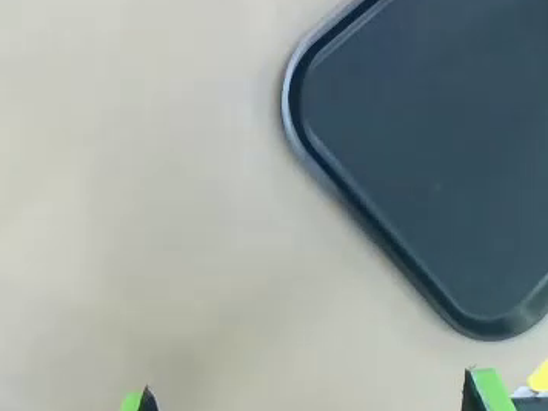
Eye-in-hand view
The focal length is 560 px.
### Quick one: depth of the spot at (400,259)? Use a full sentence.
The camera depth at the spot at (400,259) is 14.2in.

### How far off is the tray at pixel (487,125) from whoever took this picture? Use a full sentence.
The camera depth at the tray at pixel (487,125) is 14.4in.

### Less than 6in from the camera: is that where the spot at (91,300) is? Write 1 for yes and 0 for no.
0

